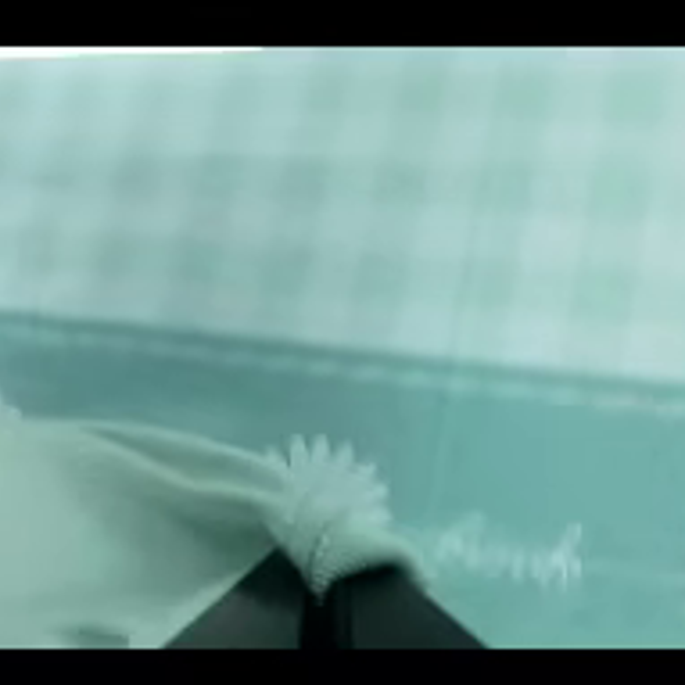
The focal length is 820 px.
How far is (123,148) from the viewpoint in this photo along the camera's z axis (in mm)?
717

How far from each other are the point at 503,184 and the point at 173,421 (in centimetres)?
30.6

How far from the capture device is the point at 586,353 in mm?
564

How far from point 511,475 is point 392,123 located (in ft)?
0.95

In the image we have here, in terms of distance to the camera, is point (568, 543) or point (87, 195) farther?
point (87, 195)

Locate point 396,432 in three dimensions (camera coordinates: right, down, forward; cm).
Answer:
(3.8, 6.4, 58.4)

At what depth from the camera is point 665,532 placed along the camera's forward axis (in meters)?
0.52

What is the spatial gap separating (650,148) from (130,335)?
1.361 feet

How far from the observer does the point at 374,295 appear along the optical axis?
2.026ft

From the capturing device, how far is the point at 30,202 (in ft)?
2.40

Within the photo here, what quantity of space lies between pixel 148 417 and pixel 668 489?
380mm

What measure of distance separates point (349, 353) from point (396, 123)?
187 mm

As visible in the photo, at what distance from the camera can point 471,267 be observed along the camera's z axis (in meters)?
0.60

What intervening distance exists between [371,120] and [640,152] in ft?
0.66

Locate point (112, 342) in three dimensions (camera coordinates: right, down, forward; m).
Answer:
(-0.188, 0.000, 0.669)

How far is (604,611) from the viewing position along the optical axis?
0.51 m

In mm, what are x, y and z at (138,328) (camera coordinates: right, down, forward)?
(-166, -12, 666)

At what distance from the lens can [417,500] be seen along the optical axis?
22.29 inches

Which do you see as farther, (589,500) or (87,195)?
(87,195)

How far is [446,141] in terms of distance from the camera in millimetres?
639
